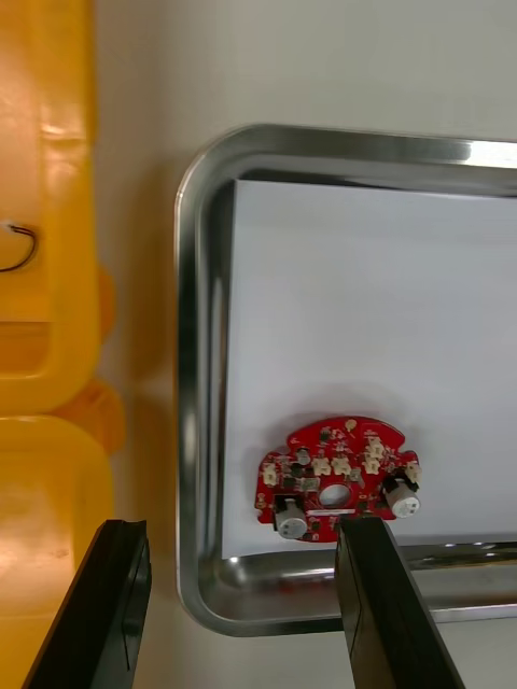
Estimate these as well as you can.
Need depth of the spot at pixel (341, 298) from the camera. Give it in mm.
around 221 millimeters
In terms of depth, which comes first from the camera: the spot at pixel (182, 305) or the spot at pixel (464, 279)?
the spot at pixel (182, 305)
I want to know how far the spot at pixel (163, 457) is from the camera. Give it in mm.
around 232 millimeters
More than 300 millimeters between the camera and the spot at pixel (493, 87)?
no
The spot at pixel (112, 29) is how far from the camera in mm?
around 185 millimeters
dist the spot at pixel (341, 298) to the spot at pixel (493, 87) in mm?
around 128 millimeters
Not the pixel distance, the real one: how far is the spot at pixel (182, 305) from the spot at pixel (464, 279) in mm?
around 152 millimeters
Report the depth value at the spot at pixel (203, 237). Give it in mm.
around 183 millimeters
